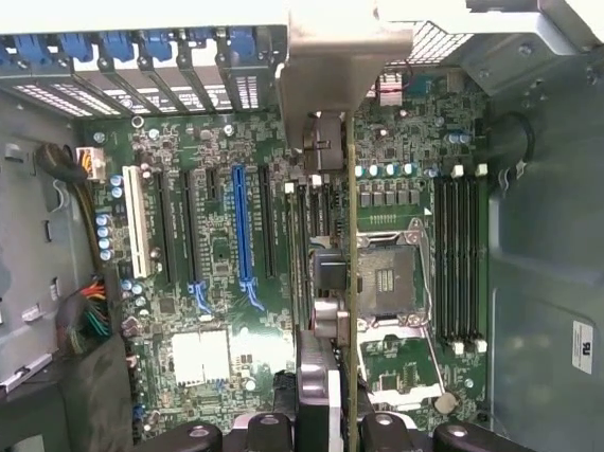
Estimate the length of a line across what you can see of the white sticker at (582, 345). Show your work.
Real size ≈ 3.0 cm
Opposite edges: (581, 370), (583, 322)
Size in the image = √((583 − 581)² + (370 − 322)²) = 48 px
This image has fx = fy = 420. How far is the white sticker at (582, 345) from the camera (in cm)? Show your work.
Distance = focal length × real size ÷ size in the image = 420 × 3.0 ÷ 48 = 26.2 cm
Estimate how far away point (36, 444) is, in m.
0.218
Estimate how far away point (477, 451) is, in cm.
9.1
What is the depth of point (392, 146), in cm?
33.9
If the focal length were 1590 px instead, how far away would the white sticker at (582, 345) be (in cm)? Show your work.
Distance = focal length × real size ÷ size in the image = 1590 × 3.0 ÷ 48 = 99.4 cm
